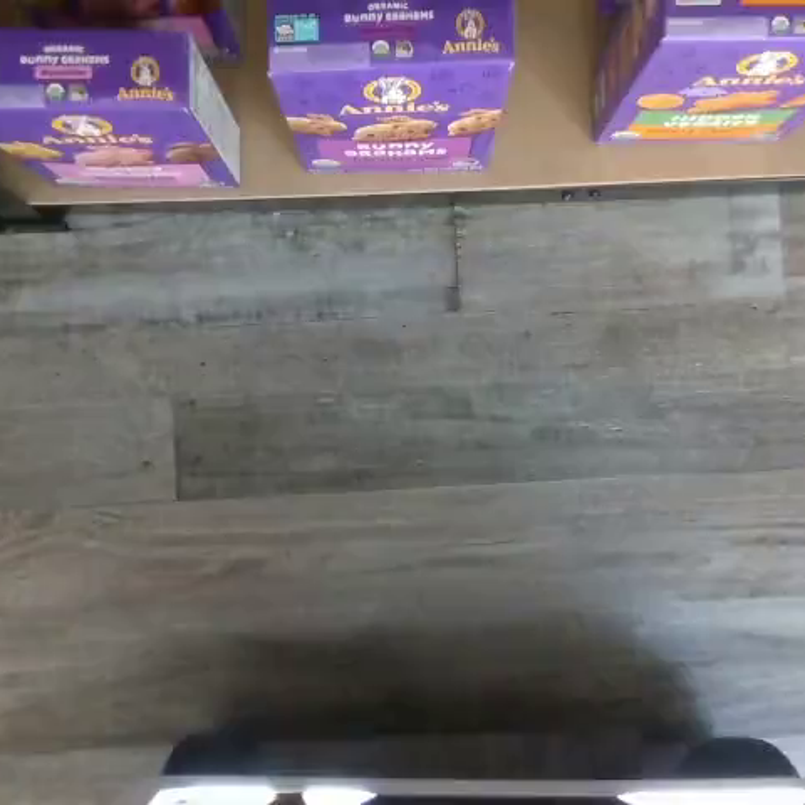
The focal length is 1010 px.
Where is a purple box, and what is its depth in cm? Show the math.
Location: (398, 84)
Edge pixels: (275, 86), (508, 86)
Size in pixels = 508 - 275 = 233 px
Physical size: about 13.6 cm
Distance from the camera = focal length * physical size / size in pixels = 1010 * 13.6 / 233 = 59.0 cm
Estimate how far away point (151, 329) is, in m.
0.838
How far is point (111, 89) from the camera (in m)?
0.569
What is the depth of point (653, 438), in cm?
82.1
